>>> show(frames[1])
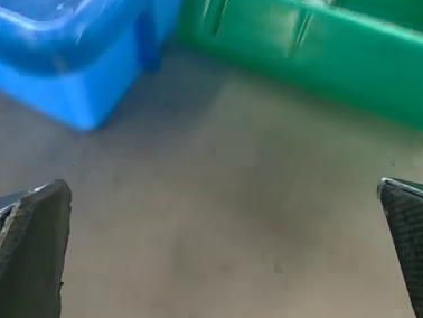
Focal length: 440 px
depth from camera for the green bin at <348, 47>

16.8 cm

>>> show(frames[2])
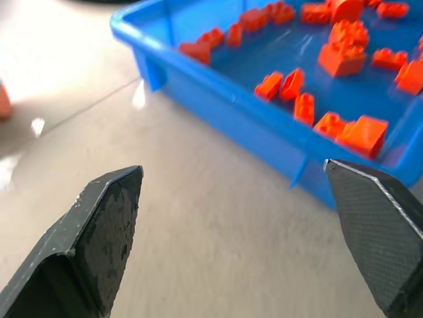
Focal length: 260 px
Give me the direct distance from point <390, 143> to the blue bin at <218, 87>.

13.9 cm

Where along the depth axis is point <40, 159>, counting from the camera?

20.0 cm

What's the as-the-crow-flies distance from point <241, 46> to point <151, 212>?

20.3 cm

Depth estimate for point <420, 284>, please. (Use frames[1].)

9.0 cm

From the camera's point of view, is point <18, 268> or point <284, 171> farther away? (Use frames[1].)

point <284, 171>

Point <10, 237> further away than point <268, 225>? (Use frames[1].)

no

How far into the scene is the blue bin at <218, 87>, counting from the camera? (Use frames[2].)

15.7 cm

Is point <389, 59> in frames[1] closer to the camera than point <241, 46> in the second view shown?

yes

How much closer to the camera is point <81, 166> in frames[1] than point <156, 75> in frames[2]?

4.8 cm

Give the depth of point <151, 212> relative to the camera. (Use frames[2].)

17.4 cm

